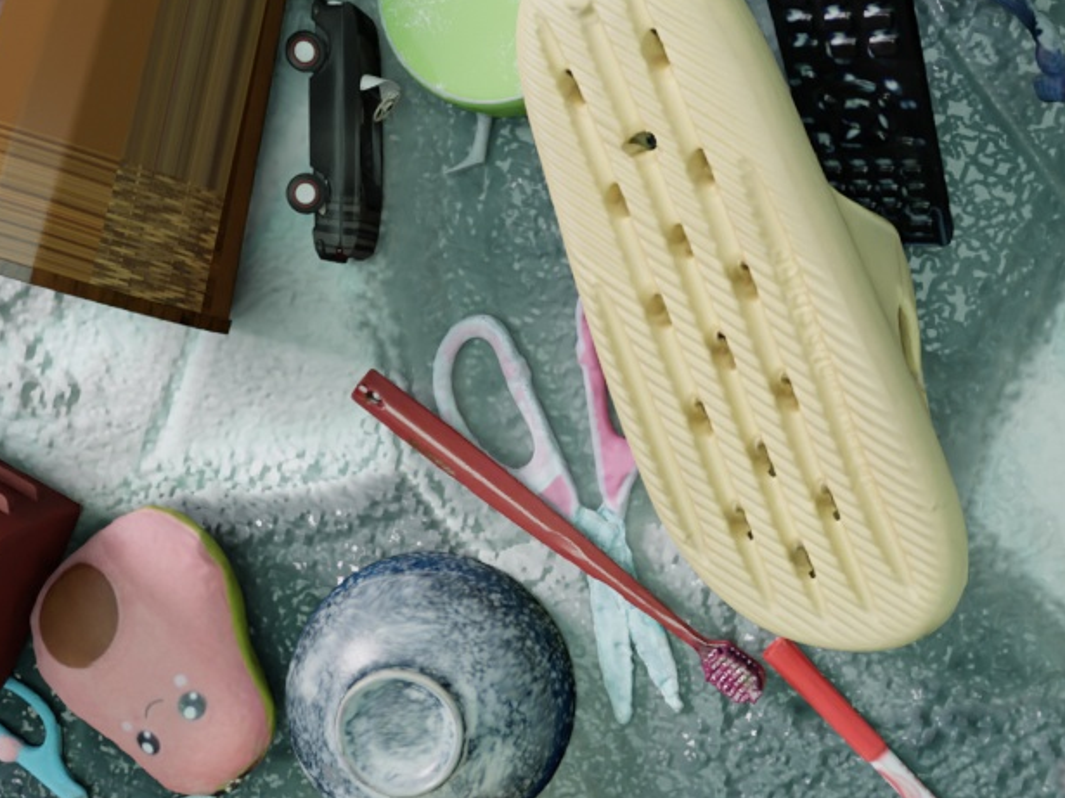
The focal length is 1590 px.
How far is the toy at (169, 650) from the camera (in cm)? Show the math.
Opposite edges: (69, 556), (261, 760)
Physical size parallel to the image plane ≈ 10.7 cm
Size in the image = √((261 − 69)² + (760 − 556)²) = 280 px
Distance = focal length × physical size / size in the image = 1590 × 10.7 / 280 = 60.8 cm
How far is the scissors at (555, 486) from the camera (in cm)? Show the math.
Opposite edges: (487, 314), (630, 722)
Physical size parallel to the image plane ≈ 16.5 cm
Size in the image = √((630 − 487)² + (722 − 314)²) = 432 px
Distance = focal length × physical size / size in the image = 1590 × 16.5 / 432 = 60.7 cm
